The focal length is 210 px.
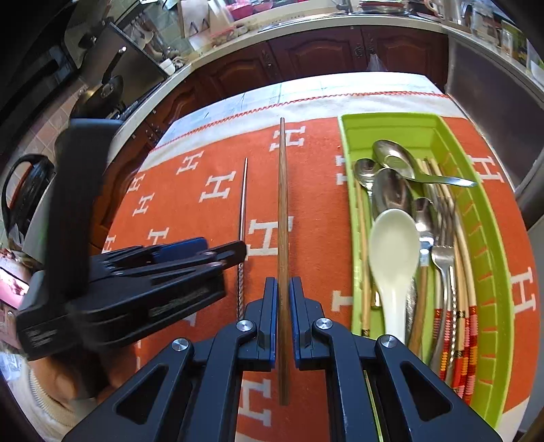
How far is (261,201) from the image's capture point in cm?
22.5

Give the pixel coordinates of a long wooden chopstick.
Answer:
[282, 211]

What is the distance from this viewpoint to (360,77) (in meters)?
0.312

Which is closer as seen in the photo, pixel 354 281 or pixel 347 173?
pixel 354 281

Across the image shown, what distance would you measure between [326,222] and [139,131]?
64.6 centimetres

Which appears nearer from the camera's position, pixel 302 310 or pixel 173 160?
pixel 302 310

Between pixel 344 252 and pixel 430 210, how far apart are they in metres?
0.086

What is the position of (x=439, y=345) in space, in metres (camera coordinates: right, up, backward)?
(0.116, -0.082, -0.103)

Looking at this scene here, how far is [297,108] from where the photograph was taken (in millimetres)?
296

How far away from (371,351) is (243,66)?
3.218 feet

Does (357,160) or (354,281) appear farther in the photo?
(357,160)

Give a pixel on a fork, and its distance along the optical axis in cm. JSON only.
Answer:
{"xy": [444, 258], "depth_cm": 12.7}

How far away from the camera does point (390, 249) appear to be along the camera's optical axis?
0.437ft

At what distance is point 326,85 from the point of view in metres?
0.321

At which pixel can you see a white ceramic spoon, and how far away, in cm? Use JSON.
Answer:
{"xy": [391, 265], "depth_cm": 13.3}

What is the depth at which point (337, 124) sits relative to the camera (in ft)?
0.818

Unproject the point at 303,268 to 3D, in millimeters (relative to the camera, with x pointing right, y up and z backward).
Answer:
(19, -30, -176)

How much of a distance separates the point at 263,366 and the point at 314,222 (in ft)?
0.473

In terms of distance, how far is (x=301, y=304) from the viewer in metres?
0.095

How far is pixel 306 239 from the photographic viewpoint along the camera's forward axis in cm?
18.7

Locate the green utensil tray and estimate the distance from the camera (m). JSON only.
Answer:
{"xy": [356, 238], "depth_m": 0.124}
